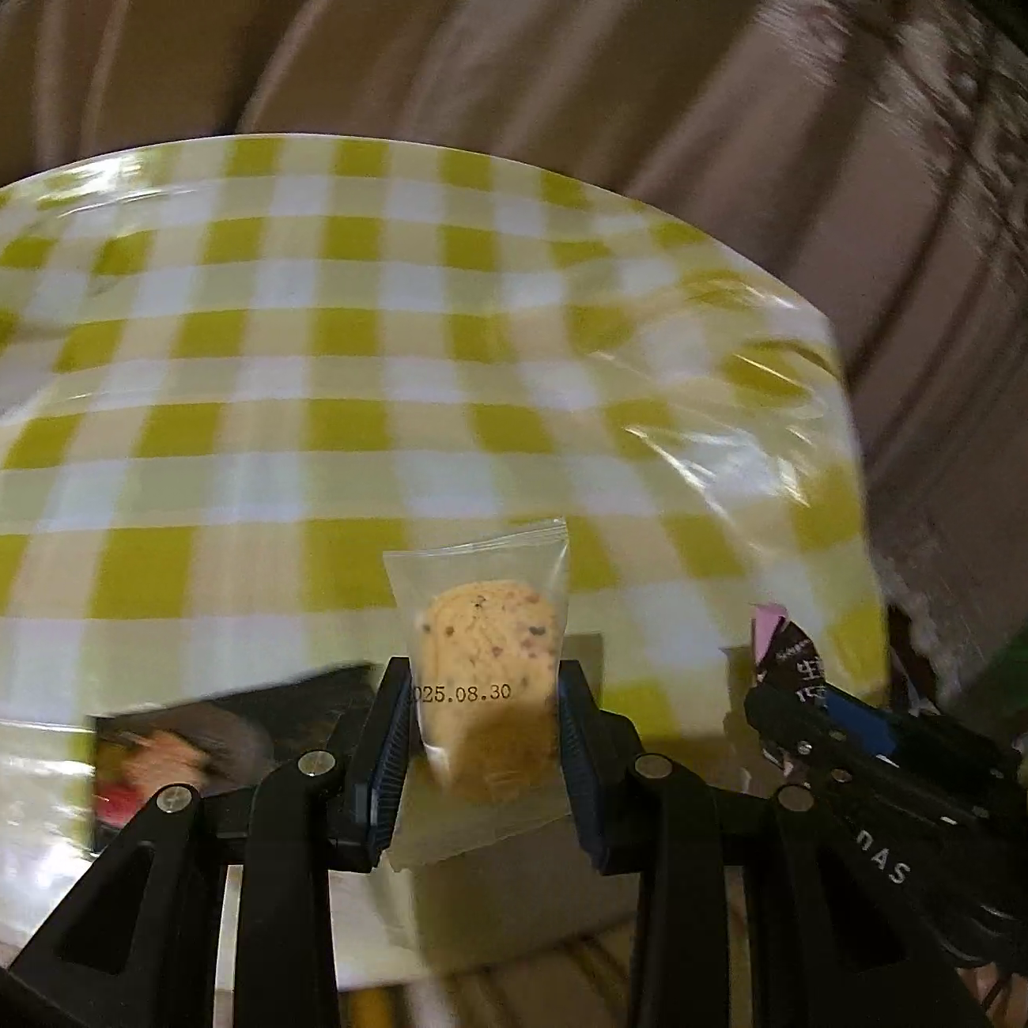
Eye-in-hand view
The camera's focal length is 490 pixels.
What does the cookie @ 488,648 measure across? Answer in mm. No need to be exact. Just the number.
31
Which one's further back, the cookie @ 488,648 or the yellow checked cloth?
yellow checked cloth
